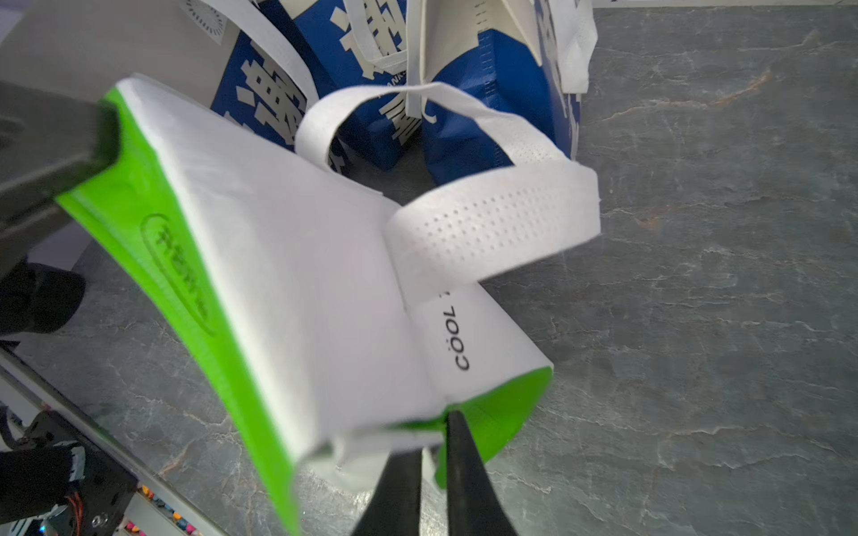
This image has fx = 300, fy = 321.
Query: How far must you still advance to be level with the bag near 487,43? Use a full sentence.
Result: For the fingertips to be even with the bag near 487,43, the arm must advance 17.0 cm.
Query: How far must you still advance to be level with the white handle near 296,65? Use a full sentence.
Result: For the fingertips to be even with the white handle near 296,65, the arm must advance 21.0 cm.
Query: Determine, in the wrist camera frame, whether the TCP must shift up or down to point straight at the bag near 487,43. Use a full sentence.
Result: To point right at the bag near 487,43, the image-frame shift for the gripper is up.
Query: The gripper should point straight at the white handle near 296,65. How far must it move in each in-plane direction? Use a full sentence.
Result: The gripper is lined up with the white handle near 296,65 once it moves 10.8 cm to the left and 11.0 cm up.
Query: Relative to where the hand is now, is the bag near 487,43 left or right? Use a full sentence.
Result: To bring the tool in line with the bag near 487,43, nudge it right.
